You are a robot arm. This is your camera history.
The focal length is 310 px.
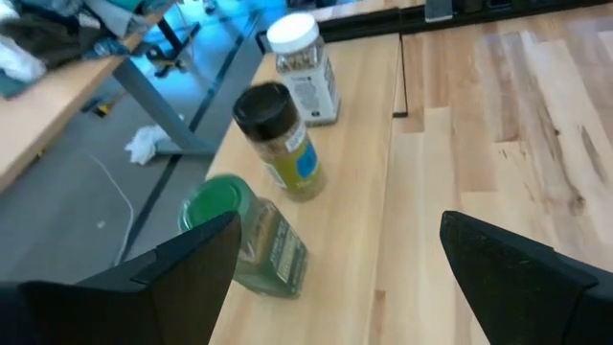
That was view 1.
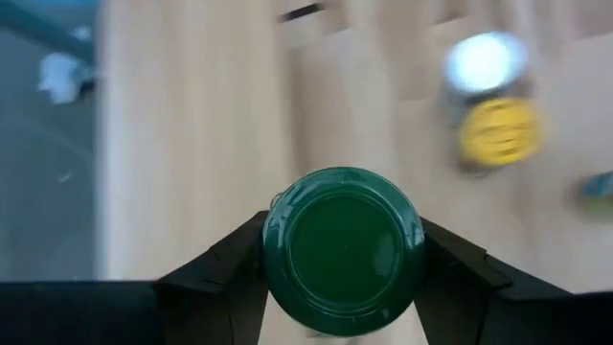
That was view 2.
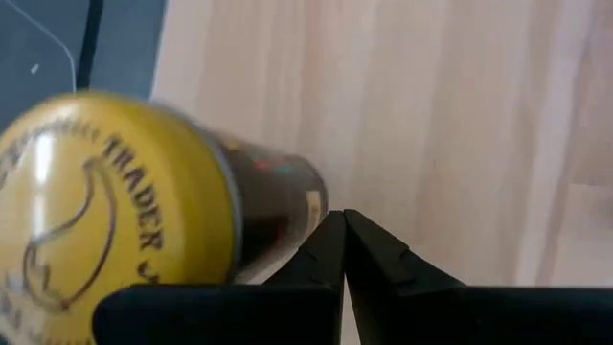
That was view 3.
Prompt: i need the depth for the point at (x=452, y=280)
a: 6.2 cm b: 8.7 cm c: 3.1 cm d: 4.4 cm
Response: a

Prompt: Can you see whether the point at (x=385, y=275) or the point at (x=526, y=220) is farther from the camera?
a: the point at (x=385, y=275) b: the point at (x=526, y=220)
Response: b

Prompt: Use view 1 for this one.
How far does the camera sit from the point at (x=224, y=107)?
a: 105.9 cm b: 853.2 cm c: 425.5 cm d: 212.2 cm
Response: d

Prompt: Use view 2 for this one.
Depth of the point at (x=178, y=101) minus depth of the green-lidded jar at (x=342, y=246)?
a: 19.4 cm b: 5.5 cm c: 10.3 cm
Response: a

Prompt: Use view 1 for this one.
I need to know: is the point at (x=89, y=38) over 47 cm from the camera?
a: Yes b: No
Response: a

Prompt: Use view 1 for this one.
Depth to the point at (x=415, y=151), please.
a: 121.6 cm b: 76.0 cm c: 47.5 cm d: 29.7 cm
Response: c

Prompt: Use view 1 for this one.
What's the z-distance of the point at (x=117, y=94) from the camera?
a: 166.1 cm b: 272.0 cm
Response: b

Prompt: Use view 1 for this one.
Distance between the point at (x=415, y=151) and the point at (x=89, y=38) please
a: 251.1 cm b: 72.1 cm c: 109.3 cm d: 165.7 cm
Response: c

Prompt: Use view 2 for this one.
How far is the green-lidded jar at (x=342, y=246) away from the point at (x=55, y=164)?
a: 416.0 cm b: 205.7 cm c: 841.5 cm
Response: b

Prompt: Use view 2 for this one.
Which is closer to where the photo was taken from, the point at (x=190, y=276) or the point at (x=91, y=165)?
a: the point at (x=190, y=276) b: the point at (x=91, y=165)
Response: a

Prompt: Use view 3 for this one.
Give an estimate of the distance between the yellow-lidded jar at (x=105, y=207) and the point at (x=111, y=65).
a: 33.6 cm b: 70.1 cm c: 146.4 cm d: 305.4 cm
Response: c

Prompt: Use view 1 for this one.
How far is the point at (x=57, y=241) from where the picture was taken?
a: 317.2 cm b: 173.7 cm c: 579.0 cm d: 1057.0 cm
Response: b

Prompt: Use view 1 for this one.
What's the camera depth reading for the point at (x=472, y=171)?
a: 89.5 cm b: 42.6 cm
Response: b

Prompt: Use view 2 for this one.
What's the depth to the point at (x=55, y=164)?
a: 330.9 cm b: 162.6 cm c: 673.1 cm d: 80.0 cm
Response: b

